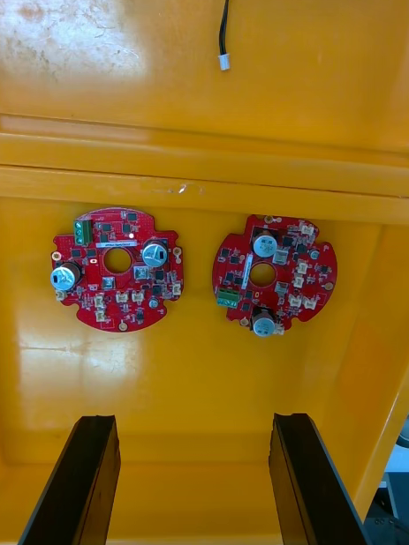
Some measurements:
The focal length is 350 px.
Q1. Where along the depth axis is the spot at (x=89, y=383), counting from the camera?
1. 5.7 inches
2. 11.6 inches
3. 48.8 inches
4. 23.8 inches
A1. 2

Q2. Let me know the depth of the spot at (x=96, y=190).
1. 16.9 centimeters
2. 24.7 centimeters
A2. 1

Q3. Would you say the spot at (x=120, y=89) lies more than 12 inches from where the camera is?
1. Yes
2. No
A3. 2

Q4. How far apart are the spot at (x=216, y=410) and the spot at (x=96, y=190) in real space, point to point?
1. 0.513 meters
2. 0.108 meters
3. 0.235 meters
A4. 3

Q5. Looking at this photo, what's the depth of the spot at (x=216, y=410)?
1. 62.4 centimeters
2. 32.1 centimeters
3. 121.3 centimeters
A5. 2

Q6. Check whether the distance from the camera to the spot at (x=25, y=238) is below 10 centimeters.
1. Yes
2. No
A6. 2

